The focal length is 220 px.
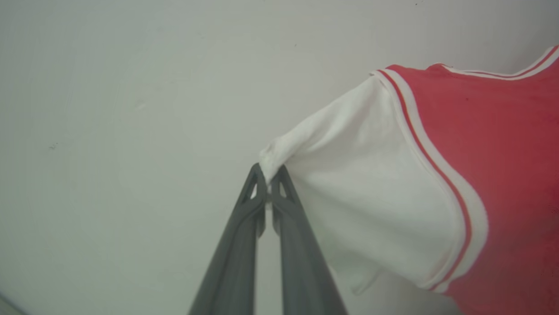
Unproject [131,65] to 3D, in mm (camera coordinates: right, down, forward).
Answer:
(-166, -103, 242)

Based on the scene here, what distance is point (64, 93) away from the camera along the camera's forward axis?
0.773ft

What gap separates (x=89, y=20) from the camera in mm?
226

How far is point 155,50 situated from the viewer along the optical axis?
0.242 meters

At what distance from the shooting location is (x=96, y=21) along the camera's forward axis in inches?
8.95

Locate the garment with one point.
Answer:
(510, 168)

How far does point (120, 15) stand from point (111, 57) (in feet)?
0.151

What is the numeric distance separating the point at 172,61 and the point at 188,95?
0.041 meters

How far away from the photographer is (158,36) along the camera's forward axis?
0.785ft

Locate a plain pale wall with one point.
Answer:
(126, 109)

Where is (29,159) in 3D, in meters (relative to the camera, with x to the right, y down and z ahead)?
(-0.298, 0.003, 0.248)

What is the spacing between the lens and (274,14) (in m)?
0.256

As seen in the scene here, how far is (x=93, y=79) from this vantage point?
23.8 centimetres

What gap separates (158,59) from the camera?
245mm
